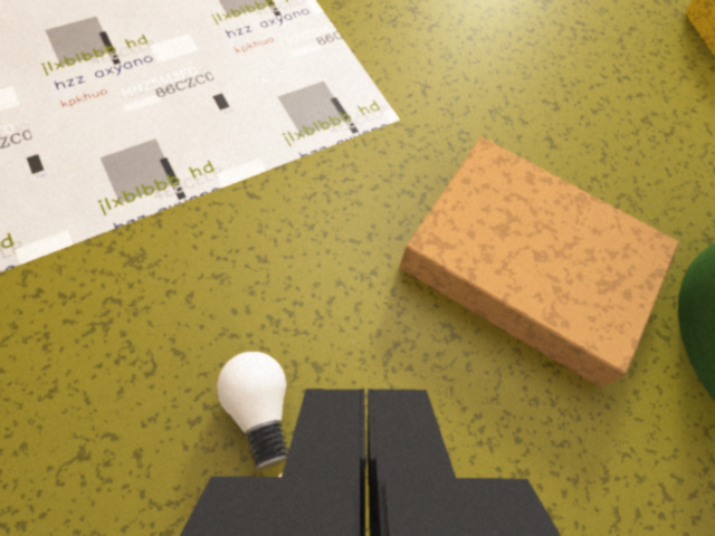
Of the two, the point at (213, 67) and the bulb at (256, 404), which is closest to the camera? The bulb at (256, 404)
How far is the bulb at (256, 404) to the box at (543, 261)? In cm, please. 13.2 centimetres
Which is nearer to the camera, would you say: the box at (543, 261) or the point at (456, 11)? The box at (543, 261)
How far is the point at (570, 343) from where the picture was taken? In cm, please. 22.2 centimetres
Find the depth of the point at (256, 294). In cm, please. 24.2 centimetres
From the camera's point of view, is the point at (9, 283) or the point at (416, 161) farther away? The point at (416, 161)
